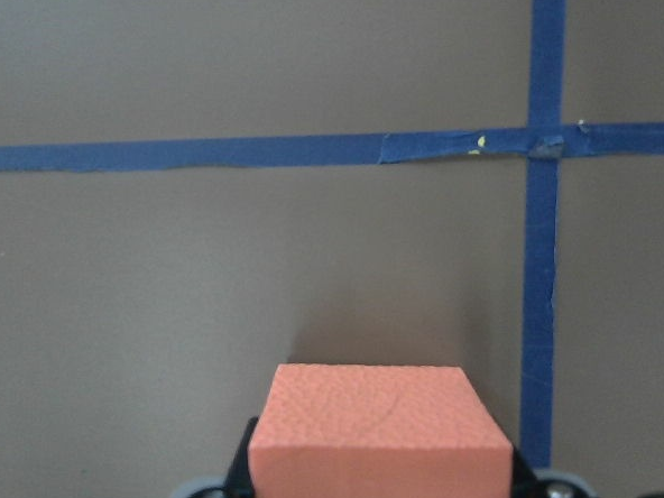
(1) The spot at pixel (x=186, y=282) is how far from the camera in centimeters? Use a full sentence.
Solution: Seen from the camera, the spot at pixel (x=186, y=282) lies at a depth of 17.8 centimeters.
(2) How far is the spot at pixel (x=260, y=224) from me, looking through this camera in centimeters? Use a full sentence.
Solution: In this image, the depth of the spot at pixel (x=260, y=224) is roughly 17.4 centimeters.
(3) Work out which of the spot at pixel (x=559, y=36) and the spot at pixel (x=283, y=452) is closer to the camera. Use a full sentence.
Solution: Of the spot at pixel (x=559, y=36) and the spot at pixel (x=283, y=452), the shallower in depth is the spot at pixel (x=283, y=452).
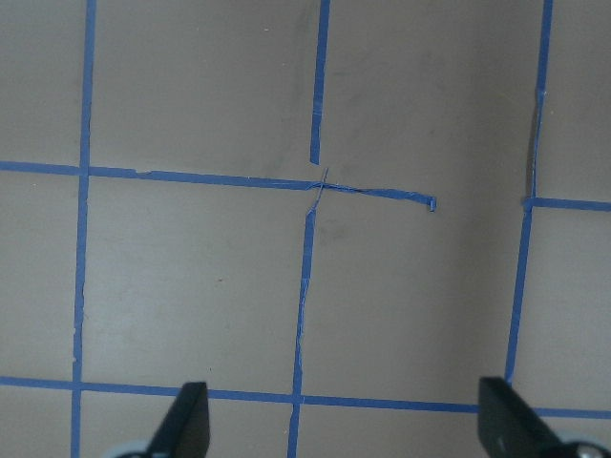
(4) The spot at pixel (x=140, y=386) is how far from the camera in centimeters? Use a full sentence.
Solution: Seen from the camera, the spot at pixel (x=140, y=386) lies at a depth of 49.2 centimeters.
(5) How far is the spot at pixel (x=285, y=218) from me, looking through this camera in centimeters? Use a full sentence.
Solution: In this image, the depth of the spot at pixel (x=285, y=218) is roughly 48.1 centimeters.
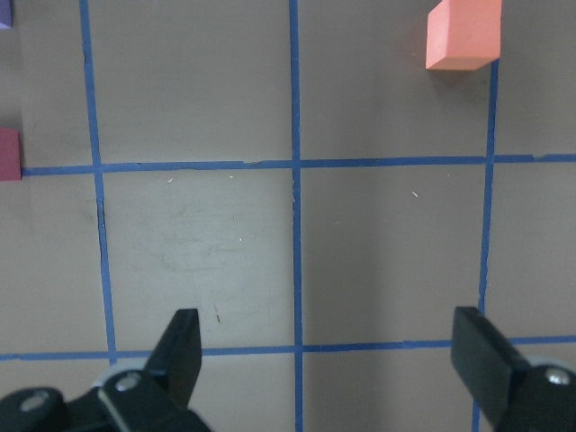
(6) The spot at pixel (x=163, y=364) is how far from the camera in centimeters? Use a full sentence.
Solution: Seen from the camera, the spot at pixel (x=163, y=364) lies at a depth of 11.0 centimeters.
(7) How far is the spot at pixel (x=543, y=309) from me, looking through this camera in centimeters? Use a full sentence.
Solution: In this image, the depth of the spot at pixel (x=543, y=309) is roughly 55.7 centimeters.
